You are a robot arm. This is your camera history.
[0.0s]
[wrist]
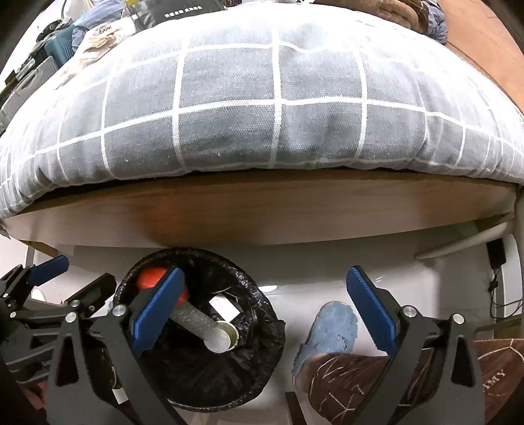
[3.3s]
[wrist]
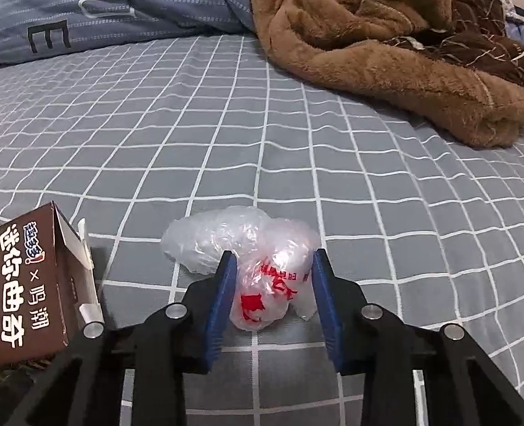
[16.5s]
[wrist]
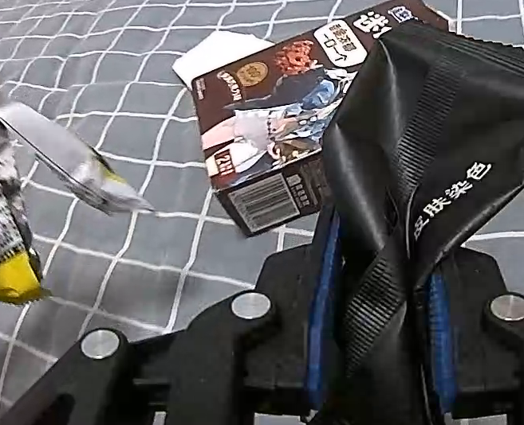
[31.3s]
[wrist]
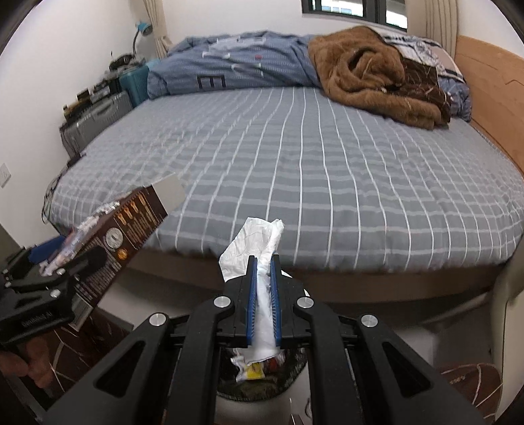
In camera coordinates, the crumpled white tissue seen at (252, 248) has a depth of thirteen centimetres.
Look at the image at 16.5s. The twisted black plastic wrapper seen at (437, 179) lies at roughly ten centimetres from the camera.
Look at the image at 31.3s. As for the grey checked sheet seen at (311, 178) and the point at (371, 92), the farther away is the point at (371, 92).
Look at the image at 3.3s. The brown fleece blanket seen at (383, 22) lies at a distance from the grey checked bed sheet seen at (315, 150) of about twenty-nine centimetres.
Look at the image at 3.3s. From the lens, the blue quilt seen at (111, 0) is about forty-one centimetres away.
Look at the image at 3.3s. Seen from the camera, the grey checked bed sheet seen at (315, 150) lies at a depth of twenty-seven centimetres.
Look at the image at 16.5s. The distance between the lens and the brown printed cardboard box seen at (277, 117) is twenty-five centimetres.
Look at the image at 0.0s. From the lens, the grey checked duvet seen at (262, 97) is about eight centimetres away.
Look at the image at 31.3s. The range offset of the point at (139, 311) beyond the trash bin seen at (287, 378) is thirty-six centimetres.
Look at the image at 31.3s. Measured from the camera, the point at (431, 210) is twenty-nine centimetres away.
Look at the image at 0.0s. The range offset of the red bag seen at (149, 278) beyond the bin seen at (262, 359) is five centimetres.
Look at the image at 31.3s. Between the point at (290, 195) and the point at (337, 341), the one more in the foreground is the point at (337, 341).
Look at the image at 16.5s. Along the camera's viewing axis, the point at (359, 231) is ten centimetres out.
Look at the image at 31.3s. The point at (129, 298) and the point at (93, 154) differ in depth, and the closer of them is the point at (93, 154).
